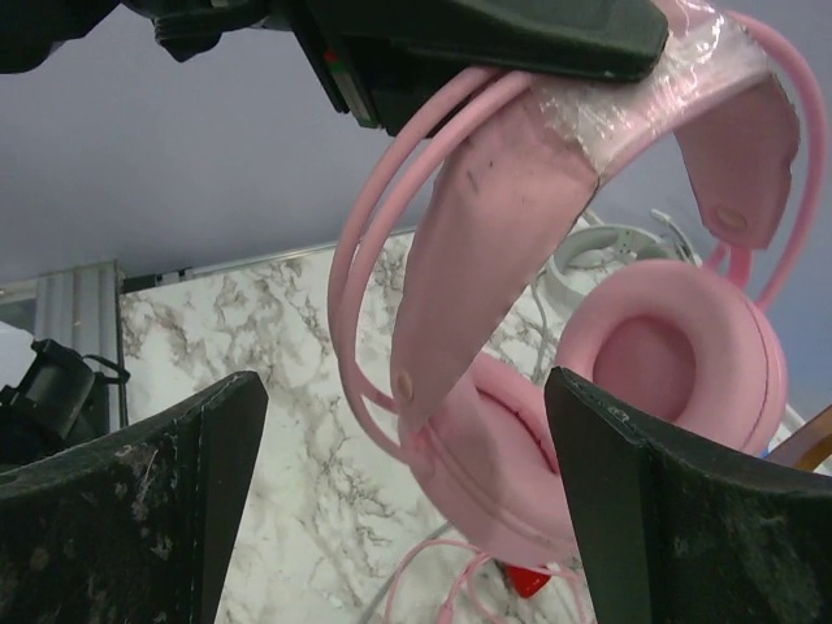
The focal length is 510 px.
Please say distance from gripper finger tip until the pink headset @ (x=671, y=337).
4.6 inches
